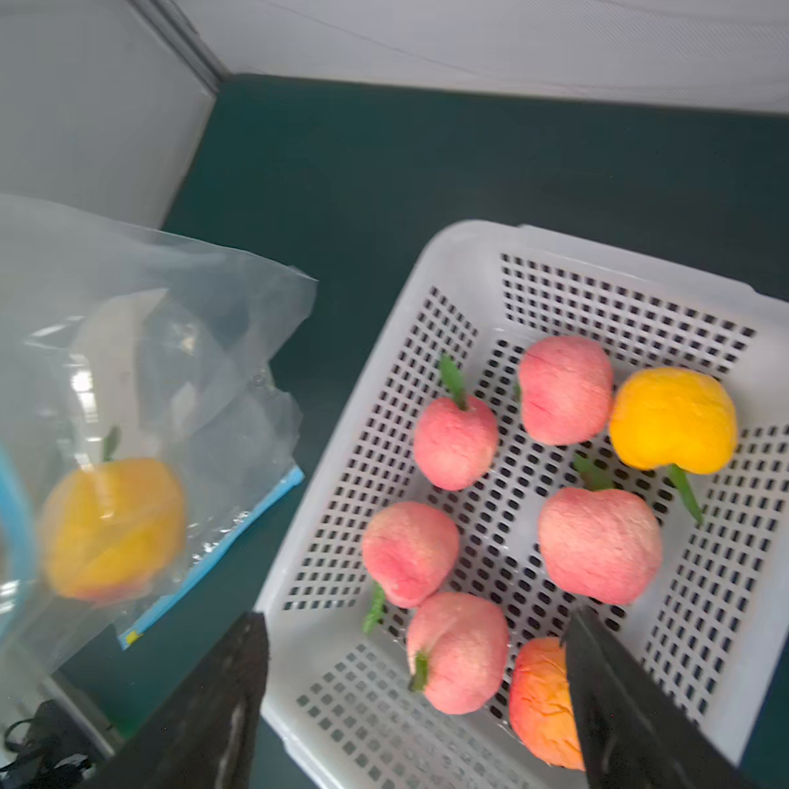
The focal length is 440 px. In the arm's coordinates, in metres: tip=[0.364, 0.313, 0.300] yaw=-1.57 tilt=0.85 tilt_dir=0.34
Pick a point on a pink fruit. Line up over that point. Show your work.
Pink fruit: at (566, 371)
Going straight down, the gripper lands at: (540, 571)
Error right in the picture ~ 0.035 m
Error up in the picture ~ 0.123 m
Picture right, in the arm's axes = (cos(yaw), sin(yaw)) = (cos(-1.57), sin(-1.57)) = (0.001, -1.000)
Picture up, in the arm's axes = (-sin(yaw), cos(yaw)) = (1.000, 0.001)
Move = error right * picture right + error up * picture up = 0.035 * (0.001, -1.000) + 0.123 * (1.000, 0.001) = (0.123, -0.035) m
Goal = tip + move = (0.364, 0.313) + (0.123, -0.035) = (0.487, 0.278) m
Distance to move = sqrt(0.123**2 + (-0.035)**2) = 0.128 m
Lined up before moving (within 0.02 m)? 0.128 >= 0.02, so no
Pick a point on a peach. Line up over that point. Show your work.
Peach: at (597, 527)
Going straight down, the gripper lands at: (540, 571)
Error right in the picture ~ 0.043 m
Error up in the picture ~ 0.029 m
Picture right, in the arm's axes = (cos(yaw), sin(yaw)) = (cos(-1.57), sin(-1.57)) = (0.001, -1.000)
Picture up, in the arm's axes = (-sin(yaw), cos(yaw)) = (1.000, 0.001)
Move = error right * picture right + error up * picture up = 0.043 * (0.001, -1.000) + 0.029 * (1.000, 0.001) = (0.029, -0.043) m
Goal = tip + move = (0.364, 0.313) + (0.029, -0.043) = (0.393, 0.270) m
Distance to move = sqrt(0.029**2 + (-0.043)**2) = 0.052 m
Lined up before moving (within 0.02 m)? 0.052 >= 0.02, so no
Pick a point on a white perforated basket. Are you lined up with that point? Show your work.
White perforated basket: at (500, 286)
Going straight down, the gripper lands at: (540, 571)
Error right in the picture ~ -0.006 m
Error up in the picture ~ 0.198 m
Picture right, in the arm's axes = (cos(yaw), sin(yaw)) = (cos(-1.57), sin(-1.57)) = (0.001, -1.000)
Picture up, in the arm's axes = (-sin(yaw), cos(yaw)) = (1.000, 0.001)
Move = error right * picture right + error up * picture up = -0.006 * (0.001, -1.000) + 0.198 * (1.000, 0.001) = (0.198, 0.006) m
Goal = tip + move = (0.364, 0.313) + (0.198, 0.006) = (0.562, 0.319) m
Distance to move = sqrt(0.198**2 + 0.006**2) = 0.198 m
Lined up (within 0.02 m)? 0.198 >= 0.02, so no
